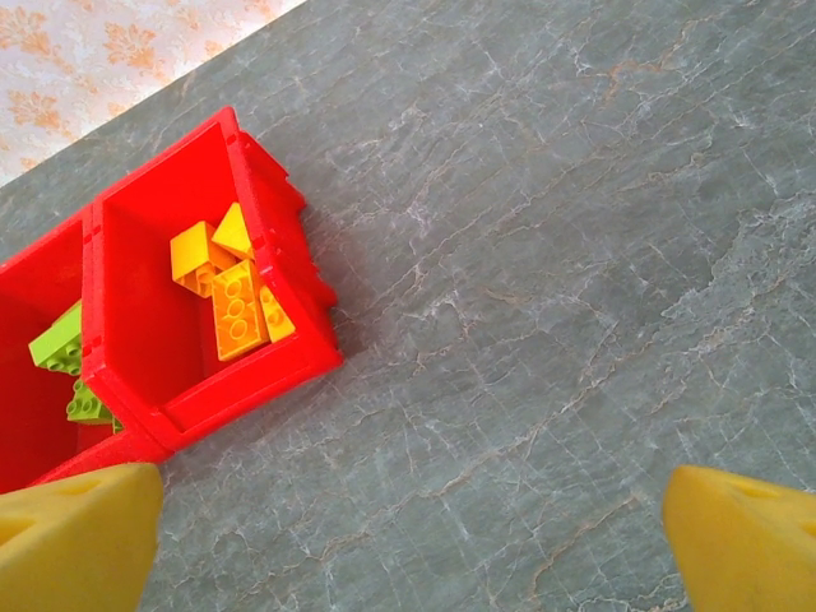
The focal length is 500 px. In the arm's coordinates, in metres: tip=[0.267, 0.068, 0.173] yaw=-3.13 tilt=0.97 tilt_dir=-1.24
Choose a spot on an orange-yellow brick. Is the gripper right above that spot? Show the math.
Orange-yellow brick: at (242, 332)
Going straight down, the gripper lands at: (564, 516)
Gap right in the image ≈ -0.180 m
Gap up in the image ≈ 0.110 m
Image right, in the arm's axes = (cos(yaw), sin(yaw)) = (cos(-3.13), sin(-3.13)) = (-1.000, -0.012)
Image up, in the arm's axes = (-sin(yaw), cos(yaw)) = (0.012, -1.000)
Move = gap right × image right + gap up × image up = -0.180 × (-1.000, -0.012) + 0.110 × (0.012, -1.000) = (0.181, -0.108) m
Goal = tip + move = (0.267, 0.068) + (0.181, -0.108) = (0.448, -0.040) m
Distance to move = √(0.181² + (-0.108)²) = 0.211 m
Lined up (within 0.02 m)? 0.211 ≥ 0.02, so no
